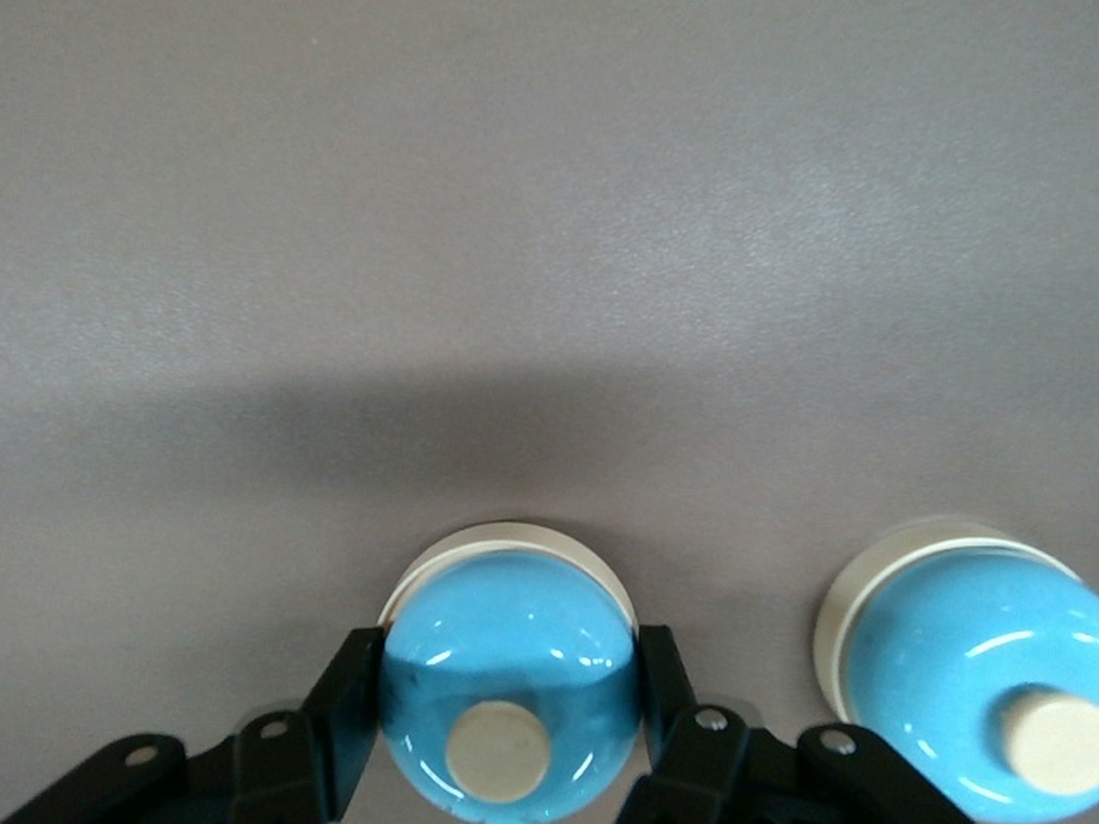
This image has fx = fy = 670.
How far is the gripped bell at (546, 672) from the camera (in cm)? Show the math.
Real size ~ 5.1 cm
Edge pixels: (382, 672), (637, 672)
Size in the image = 637 - 382 = 255 px
Depth = focal length * real size / size in the image = 670 * 5.1 / 255 = 13.4 cm
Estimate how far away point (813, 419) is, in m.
0.159
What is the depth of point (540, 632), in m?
0.127
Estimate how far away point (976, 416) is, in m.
0.156
